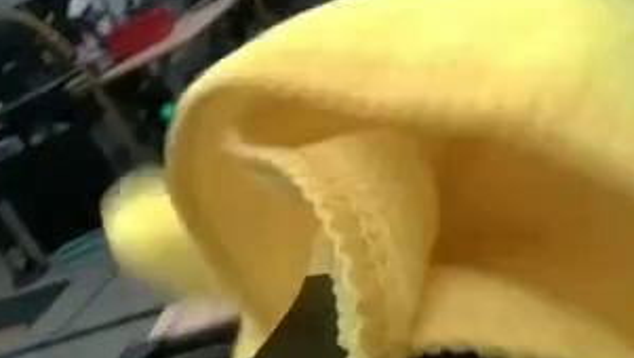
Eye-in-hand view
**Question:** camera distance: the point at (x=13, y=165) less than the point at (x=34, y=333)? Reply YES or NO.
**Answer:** NO

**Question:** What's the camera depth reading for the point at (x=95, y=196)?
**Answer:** Looks like 5.16m.

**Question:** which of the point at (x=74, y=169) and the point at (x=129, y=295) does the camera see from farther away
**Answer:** The farther one is the point at (x=74, y=169).

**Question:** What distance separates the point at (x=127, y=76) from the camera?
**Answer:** Depth: 5.49m.

